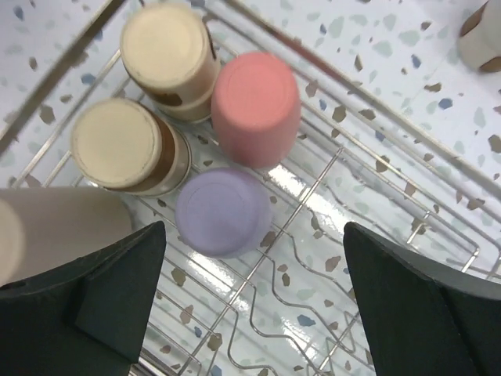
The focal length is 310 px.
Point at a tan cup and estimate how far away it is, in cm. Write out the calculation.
Pixel: (169, 56)
Opposite edges: (143, 90), (208, 32)
Size in the image = sqrt((208 - 143)^2 + (90 - 32)^2) = 87 px
Real size ≈ 6.2 cm
Depth = focal length * real size / size in the image = 310 * 6.2 / 87 = 22.1 cm
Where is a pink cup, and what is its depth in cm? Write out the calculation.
Pixel: (256, 102)
Opposite edges: (211, 110), (300, 110)
Size in the image = 300 - 211 = 89 px
Real size ≈ 6.1 cm
Depth = focal length * real size / size in the image = 310 * 6.1 / 89 = 21.2 cm
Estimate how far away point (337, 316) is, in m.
0.32
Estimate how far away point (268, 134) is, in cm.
19.9
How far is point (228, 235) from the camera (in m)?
0.19
